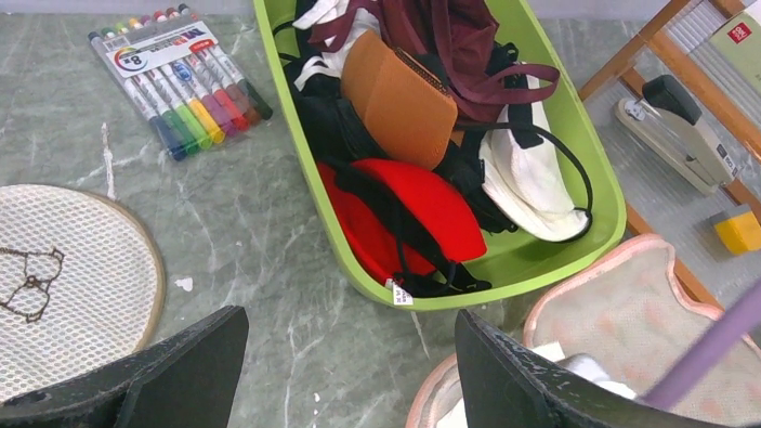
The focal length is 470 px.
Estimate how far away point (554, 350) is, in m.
0.395
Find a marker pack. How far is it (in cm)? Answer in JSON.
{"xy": [199, 103], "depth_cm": 40.8}
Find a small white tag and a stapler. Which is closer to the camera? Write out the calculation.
Small white tag: at (403, 298), depth ~ 32.2 cm
Stapler: at (661, 118), depth ~ 51.9 cm
Comparison: 32.2 < 51.9
Closer to the camera: small white tag
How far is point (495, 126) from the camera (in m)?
0.360
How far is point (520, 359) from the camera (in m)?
0.100
